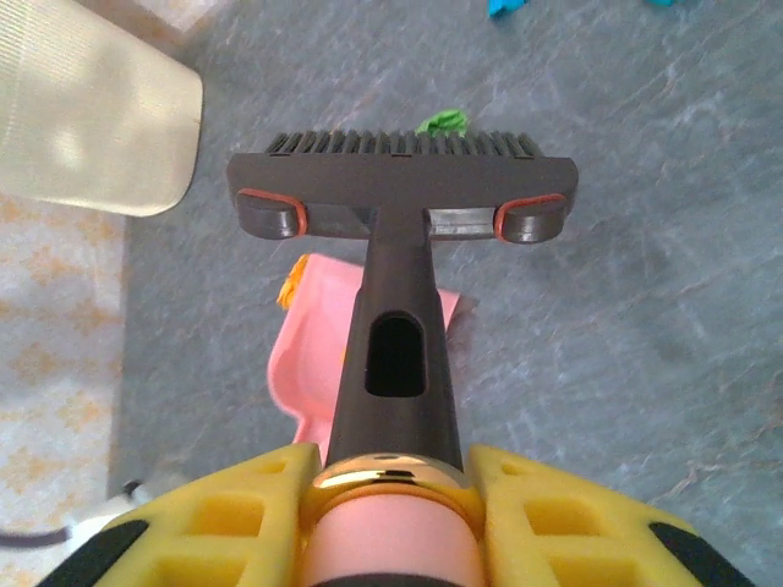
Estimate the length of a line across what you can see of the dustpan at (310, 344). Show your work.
Physical size ~ 14.3 cm
Edge pixels: (295, 418), (328, 257)
Apparent size = sqrt((328 - 295)**2 + (418 - 257)**2) = 164 px
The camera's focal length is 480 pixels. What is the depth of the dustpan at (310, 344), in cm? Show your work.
Depth = focal length * physical size / apparent size = 480 * 14.3 / 164 = 41.9 cm
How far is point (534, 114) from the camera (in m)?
0.33
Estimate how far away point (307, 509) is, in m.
0.07
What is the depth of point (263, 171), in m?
0.20
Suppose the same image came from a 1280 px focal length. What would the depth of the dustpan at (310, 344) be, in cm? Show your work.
Depth = focal length * physical size / apparent size = 1280 * 14.3 / 164 = 111.6 cm
